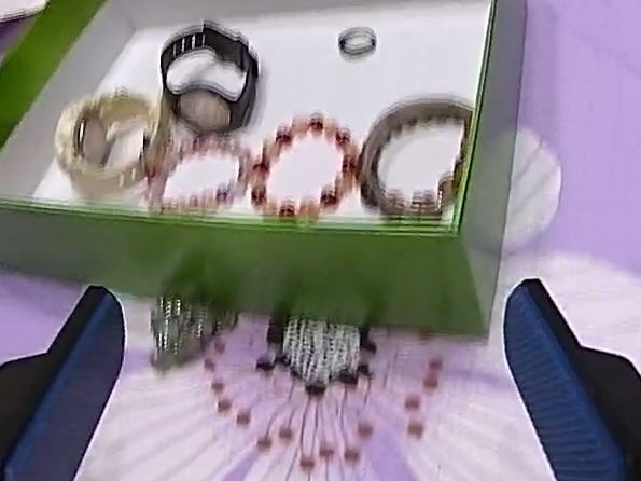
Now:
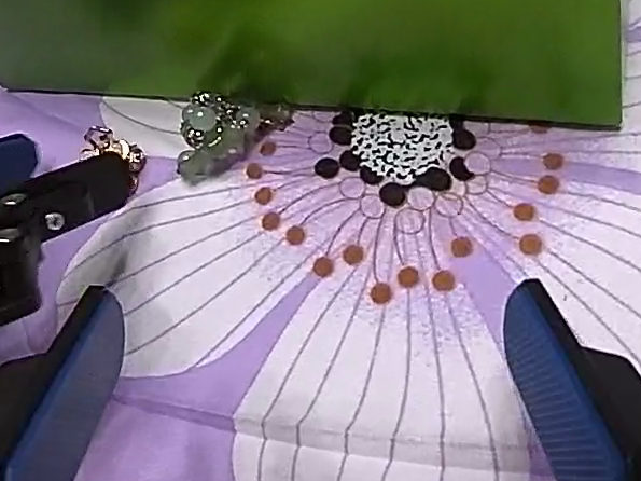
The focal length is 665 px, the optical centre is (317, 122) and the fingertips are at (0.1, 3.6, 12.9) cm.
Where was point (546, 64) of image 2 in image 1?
[431, 284]
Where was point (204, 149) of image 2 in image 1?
[170, 348]
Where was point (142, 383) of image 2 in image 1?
out of view
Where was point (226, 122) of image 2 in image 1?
[186, 329]
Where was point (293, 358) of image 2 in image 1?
out of view
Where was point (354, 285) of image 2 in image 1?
[287, 457]
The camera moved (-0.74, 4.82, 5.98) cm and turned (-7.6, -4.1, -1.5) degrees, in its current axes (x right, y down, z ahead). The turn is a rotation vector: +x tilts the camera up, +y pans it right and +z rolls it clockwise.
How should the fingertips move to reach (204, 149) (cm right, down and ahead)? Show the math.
Same point in image 1: (170, 348)
Lens distortion: too large to triangulate
Estimated depth ≈ 21.3 cm
Right of the camera = (x - centre x) * depth / focal length = (204 - 317) * 21.3 / 665 = -3.6 cm
Down from the camera = (y - centre y) * depth / focal length = (149 - 122) * 21.3 / 665 = 0.9 cm
Offset = (right, down, depth) - fingertips = (-3.6, 0.9, 21.3) - (0.1, 3.6, 12.9) = (-3.7, -2.7, 8.4) cm
If I closed now, would that point be between the fingertips? no
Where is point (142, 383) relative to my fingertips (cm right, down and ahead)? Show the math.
Same point in image 1: out of view, so can't triangulate
Estimated depth ≈ 17.8 cm
Right of the camera ≈ -5.1 cm
Down from the camera ≈ 7.6 cm
Offset = (right, down, depth) - fingertips = (-5.1, 7.6, 17.8) - (0.1, 3.6, 12.9) = (-5.2, 4.0, 4.9) cm
If I closed now, would that point be between the fingertips? no
